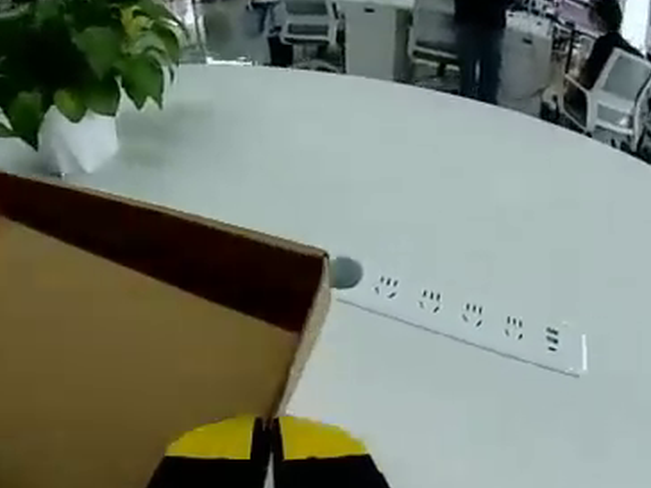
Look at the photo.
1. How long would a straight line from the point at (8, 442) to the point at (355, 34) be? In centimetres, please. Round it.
approx 304cm
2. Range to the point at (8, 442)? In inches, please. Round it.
About 5in from the camera.
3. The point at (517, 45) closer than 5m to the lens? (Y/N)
Y.
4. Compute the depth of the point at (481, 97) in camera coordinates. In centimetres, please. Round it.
It's 236cm away.
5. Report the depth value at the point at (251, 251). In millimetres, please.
I'd estimate 167mm.
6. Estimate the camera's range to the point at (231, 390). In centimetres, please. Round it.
The camera is 15cm from the point at (231, 390).
